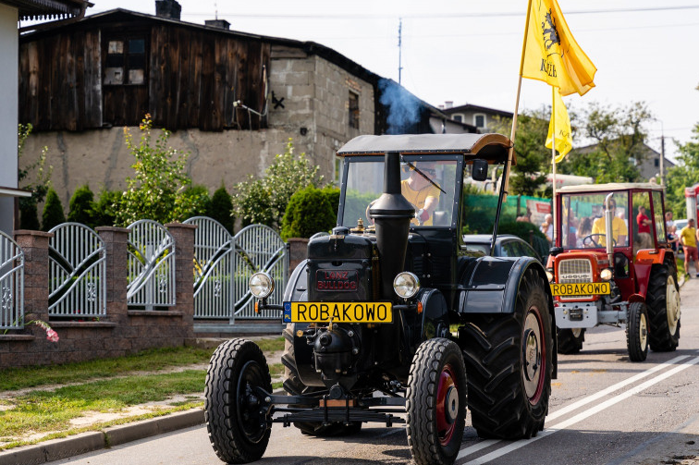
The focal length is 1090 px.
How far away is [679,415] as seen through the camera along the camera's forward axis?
10.0 meters

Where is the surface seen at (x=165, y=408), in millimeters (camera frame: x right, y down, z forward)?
(-1854, 1766, 10965)

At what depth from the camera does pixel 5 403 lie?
10980mm

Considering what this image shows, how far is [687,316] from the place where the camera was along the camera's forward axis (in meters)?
23.5

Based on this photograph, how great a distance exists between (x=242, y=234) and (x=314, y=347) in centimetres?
1159

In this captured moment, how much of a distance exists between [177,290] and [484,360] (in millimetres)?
9263

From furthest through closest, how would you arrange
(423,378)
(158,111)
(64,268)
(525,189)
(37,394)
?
(525,189)
(158,111)
(64,268)
(37,394)
(423,378)

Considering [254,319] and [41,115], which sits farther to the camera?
[41,115]

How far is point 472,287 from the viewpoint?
8.87 meters

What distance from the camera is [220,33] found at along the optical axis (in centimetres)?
3413

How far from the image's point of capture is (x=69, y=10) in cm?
2016

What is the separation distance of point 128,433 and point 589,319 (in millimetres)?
7813

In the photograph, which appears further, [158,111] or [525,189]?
[525,189]

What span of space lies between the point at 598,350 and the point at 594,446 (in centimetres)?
902

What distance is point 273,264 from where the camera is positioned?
2004 centimetres

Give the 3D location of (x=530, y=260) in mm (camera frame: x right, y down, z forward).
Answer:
(1551, 238, 9287)

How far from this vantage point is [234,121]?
112 ft

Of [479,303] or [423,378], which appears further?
[479,303]

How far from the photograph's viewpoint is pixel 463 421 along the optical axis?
7.84 m

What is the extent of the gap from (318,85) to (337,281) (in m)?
26.7

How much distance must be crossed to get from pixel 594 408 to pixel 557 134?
11849 mm

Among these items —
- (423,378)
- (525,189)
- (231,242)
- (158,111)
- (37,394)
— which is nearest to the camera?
(423,378)

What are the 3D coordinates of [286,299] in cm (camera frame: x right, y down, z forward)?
(-47, 51, 816)
